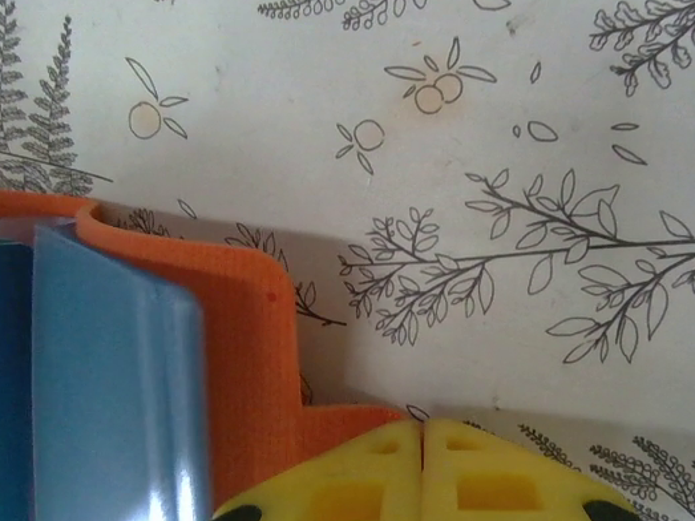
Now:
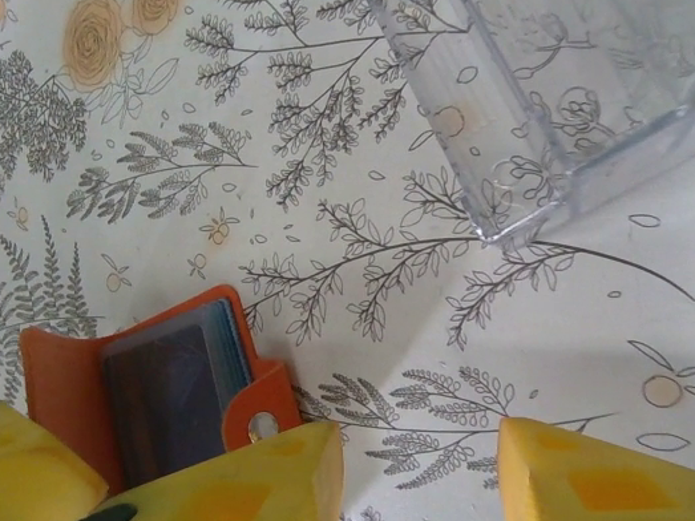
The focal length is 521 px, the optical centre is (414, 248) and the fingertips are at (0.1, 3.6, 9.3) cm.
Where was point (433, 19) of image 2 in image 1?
out of view
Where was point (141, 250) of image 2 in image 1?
[226, 75]
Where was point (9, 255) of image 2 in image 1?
out of view
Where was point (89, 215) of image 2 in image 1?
out of view
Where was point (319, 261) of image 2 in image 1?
[681, 216]
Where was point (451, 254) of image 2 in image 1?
out of view
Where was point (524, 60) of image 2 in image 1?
out of view
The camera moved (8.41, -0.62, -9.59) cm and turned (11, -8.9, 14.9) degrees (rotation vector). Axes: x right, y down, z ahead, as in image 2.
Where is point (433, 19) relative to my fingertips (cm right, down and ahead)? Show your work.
In image 1: out of view, so can't triangulate
Depth by eye ≈ 15.0 cm
Right of the camera = (x - centre x) · depth / focal length = (433 - 414) · 15.0 / 521 = 0.5 cm
Down from the camera = (y - centre y) · depth / focal length = (19 - 248) · 15.0 / 521 = -6.6 cm
From the fingertips = (right, down, depth) - fingertips = (0.5, -6.6, 15.0) - (0.1, 3.6, 9.3) = (0.4, -10.2, 5.7) cm
Between the fingers? no
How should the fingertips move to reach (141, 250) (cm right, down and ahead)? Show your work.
In image 1: (226, 75)
Lens distortion: small
Without the rotation = (226, 75) rotated by (-11, 8.9, -14.9) degrees = (295, 224)
Parallax in x = 295 - 141 = 154 px
Pixels from centre = 295 - 414 = -119 px
Depth = (focal length · move right - pixels from centre · move ahead) / parallax = (521 · 8.41 - (-119) · (-9.59)) / 154 = (4381.61 - 1141.21) / 154 = 3240.4 / 154 = 21.0 cm
Right of the camera = (x - centre x) · depth / focal length = (141 - 414) · 21.0 / 521 = -11.0 cm
Down from the camera = (y - centre y) · depth / focal length = (250 - 248) · 21.0 / 521 = 0.1 cm
From the fingertips = (right, down, depth) - fingertips = (-11.0, 0.1, 21.0) - (0.1, 3.6, 9.3) = (-11.1, -3.5, 11.7) cm
Between the fingers? no
